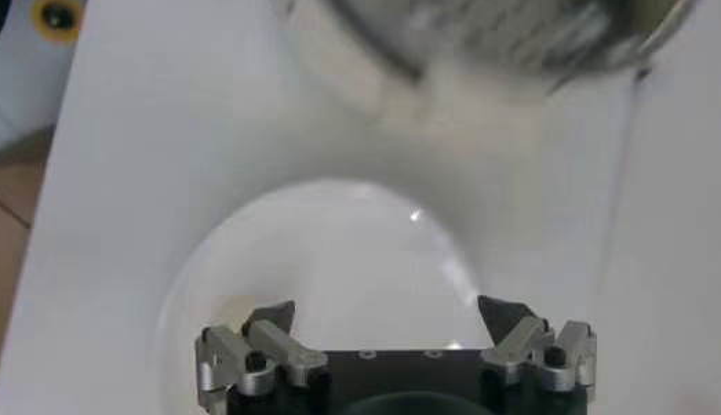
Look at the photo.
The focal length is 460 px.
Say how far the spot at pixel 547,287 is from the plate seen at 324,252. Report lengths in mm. 269 mm
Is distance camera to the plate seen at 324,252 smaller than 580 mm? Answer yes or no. yes
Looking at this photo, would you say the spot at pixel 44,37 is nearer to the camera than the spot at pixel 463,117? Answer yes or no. no
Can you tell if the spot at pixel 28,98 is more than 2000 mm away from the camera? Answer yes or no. no
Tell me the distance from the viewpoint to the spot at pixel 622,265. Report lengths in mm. 550 mm
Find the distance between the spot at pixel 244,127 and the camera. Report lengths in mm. 414 mm
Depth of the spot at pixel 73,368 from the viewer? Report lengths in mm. 378 mm
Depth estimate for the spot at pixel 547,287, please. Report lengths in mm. 520 mm
